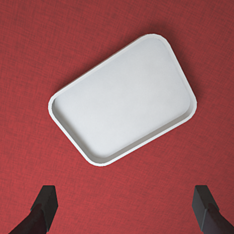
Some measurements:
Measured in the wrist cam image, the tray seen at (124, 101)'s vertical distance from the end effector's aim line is three millimetres up.
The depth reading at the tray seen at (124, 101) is three hundred thirty-nine millimetres.
